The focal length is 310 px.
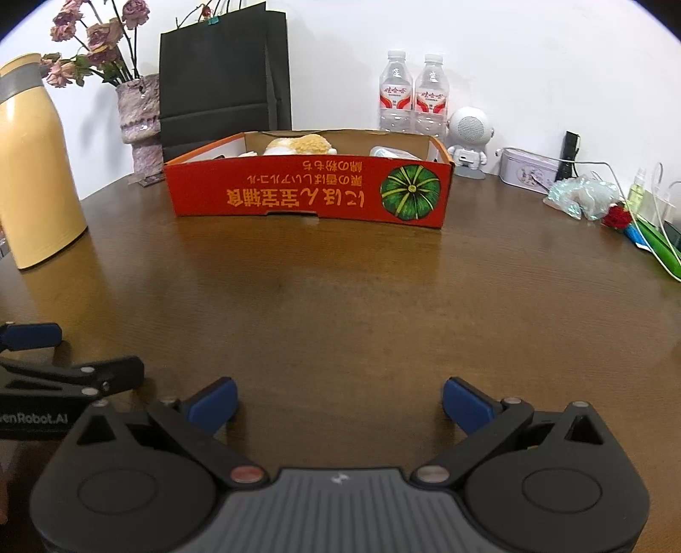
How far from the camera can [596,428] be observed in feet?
0.198

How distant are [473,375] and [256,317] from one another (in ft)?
0.448

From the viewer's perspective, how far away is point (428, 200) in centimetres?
28.6

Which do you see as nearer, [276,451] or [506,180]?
[276,451]

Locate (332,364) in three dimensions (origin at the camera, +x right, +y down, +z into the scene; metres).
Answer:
(-0.004, 0.031, 0.170)

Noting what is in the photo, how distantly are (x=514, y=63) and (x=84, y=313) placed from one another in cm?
73.5

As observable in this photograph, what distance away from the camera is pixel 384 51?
1.442 feet

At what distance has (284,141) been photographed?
42.2cm

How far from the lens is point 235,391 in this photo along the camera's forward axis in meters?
0.136

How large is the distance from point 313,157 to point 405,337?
19.5 cm

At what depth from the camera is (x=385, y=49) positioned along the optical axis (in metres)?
0.437

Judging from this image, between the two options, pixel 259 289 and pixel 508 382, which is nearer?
pixel 508 382

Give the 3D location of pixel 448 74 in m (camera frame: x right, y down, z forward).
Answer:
(0.201, -0.430, 0.444)

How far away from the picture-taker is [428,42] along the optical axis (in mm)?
411

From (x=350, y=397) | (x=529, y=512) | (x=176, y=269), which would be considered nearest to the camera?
(x=529, y=512)

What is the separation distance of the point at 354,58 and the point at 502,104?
293 millimetres

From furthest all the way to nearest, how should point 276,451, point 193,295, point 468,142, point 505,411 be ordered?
point 468,142, point 193,295, point 276,451, point 505,411

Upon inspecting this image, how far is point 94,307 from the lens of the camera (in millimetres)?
210

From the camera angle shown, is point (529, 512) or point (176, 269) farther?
point (176, 269)

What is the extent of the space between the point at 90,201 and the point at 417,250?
660 mm

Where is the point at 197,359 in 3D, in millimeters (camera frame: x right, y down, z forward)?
(-84, 30, 171)

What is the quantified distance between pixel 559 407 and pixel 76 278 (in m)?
0.421

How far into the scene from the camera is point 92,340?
0.180 metres
